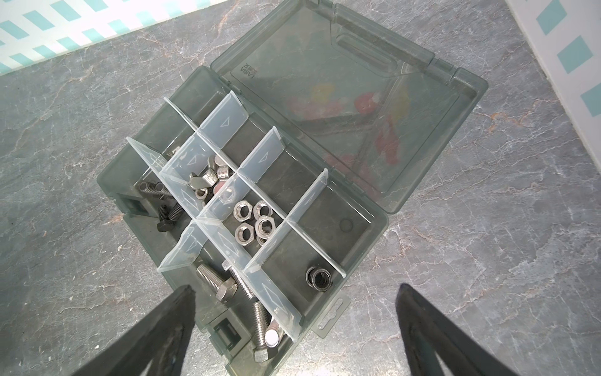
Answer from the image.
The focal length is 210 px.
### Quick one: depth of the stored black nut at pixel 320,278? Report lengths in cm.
22.0 centimeters

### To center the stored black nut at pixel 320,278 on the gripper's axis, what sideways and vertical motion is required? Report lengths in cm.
right: 2.8 centimeters, down: 9.7 centimeters

